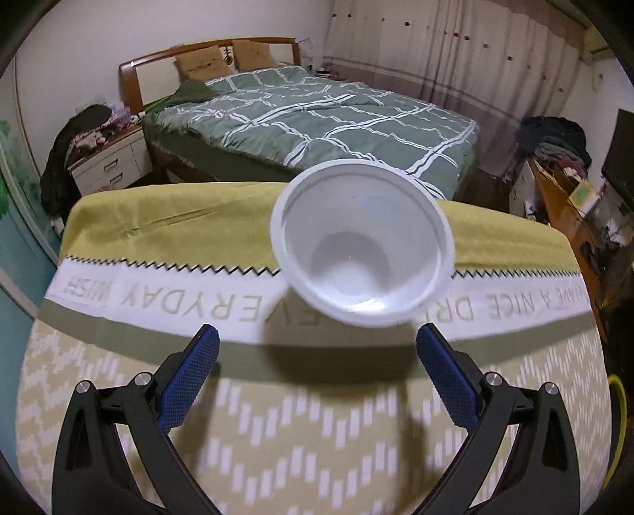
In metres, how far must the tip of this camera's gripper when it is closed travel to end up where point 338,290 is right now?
0.03

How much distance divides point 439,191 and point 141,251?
63.5 cm

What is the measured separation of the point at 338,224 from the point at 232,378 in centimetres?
10.4

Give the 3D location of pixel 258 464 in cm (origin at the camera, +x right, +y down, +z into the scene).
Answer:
(-2.7, 9.9, 8.5)

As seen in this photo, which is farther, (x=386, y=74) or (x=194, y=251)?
(x=386, y=74)

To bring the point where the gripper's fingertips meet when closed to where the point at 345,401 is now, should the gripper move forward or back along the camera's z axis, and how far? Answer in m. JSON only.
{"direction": "back", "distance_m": 0.020}

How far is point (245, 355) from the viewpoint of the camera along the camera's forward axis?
0.404 ft

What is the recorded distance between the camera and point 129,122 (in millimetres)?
1137

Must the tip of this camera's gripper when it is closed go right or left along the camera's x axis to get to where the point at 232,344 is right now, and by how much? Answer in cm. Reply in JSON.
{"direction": "left", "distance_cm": 4.6}

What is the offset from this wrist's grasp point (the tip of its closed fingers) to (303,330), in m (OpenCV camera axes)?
(-0.006, 0.005, 0.005)

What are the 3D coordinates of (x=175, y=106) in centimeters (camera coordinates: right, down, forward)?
(-86.4, -96.3, 110.6)

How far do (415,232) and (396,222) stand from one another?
1.3 centimetres

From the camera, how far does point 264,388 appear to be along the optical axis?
112 mm

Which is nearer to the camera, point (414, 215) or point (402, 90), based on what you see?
point (414, 215)

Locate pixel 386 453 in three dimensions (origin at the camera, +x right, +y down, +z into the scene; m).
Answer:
(0.037, 0.098, 0.091)

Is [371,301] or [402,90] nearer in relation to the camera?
[371,301]

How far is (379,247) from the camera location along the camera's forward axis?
0.14 m

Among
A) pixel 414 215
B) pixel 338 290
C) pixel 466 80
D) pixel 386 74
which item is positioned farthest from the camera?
pixel 386 74

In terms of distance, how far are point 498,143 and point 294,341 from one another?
9.498ft

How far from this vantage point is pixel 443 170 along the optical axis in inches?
25.25

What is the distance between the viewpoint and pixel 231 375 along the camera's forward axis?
115 millimetres

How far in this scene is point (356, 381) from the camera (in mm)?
118

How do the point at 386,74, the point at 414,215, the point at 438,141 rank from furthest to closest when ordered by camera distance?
1. the point at 386,74
2. the point at 438,141
3. the point at 414,215

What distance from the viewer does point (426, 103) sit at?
4.943 ft

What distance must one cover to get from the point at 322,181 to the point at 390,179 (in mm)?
41

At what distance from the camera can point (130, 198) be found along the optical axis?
173 millimetres

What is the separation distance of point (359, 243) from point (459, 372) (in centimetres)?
9.6
